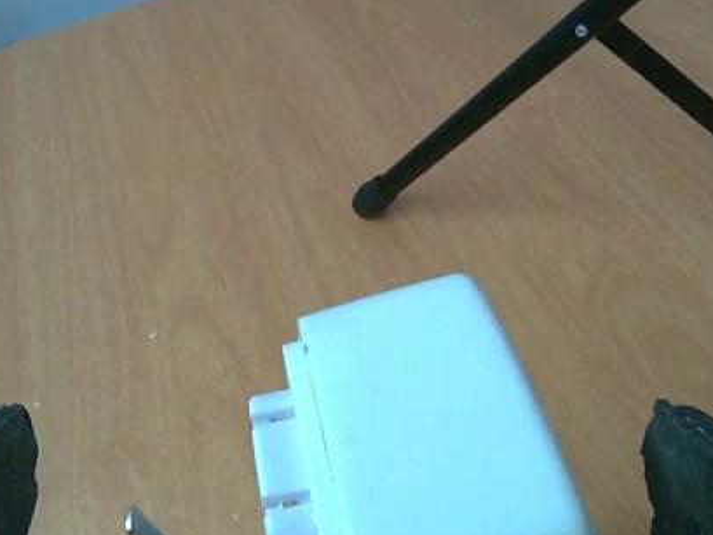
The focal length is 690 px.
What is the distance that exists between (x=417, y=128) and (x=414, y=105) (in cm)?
2.3

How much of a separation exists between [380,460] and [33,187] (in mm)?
420

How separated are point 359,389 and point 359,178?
0.317 metres

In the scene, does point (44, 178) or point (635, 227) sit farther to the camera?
point (44, 178)

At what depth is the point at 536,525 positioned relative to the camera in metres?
0.072

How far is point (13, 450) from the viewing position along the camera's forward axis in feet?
0.298

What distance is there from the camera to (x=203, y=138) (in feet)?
1.443

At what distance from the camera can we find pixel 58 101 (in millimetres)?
494

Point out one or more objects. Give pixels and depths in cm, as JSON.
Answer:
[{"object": "white metronome", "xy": [426, 476], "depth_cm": 7.5}]

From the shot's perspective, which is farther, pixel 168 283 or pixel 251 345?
pixel 168 283

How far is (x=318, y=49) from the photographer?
1.603 ft

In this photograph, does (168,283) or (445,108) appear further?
(445,108)

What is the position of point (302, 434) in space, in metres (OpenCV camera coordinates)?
(-0.006, 0.020, 0.083)

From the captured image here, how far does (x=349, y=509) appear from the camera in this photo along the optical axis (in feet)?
0.245

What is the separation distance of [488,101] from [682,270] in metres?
0.125

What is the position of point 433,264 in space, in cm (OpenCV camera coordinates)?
(3.8, -0.2, 34.5)

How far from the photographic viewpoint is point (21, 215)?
417mm

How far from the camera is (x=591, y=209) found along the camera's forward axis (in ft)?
1.161
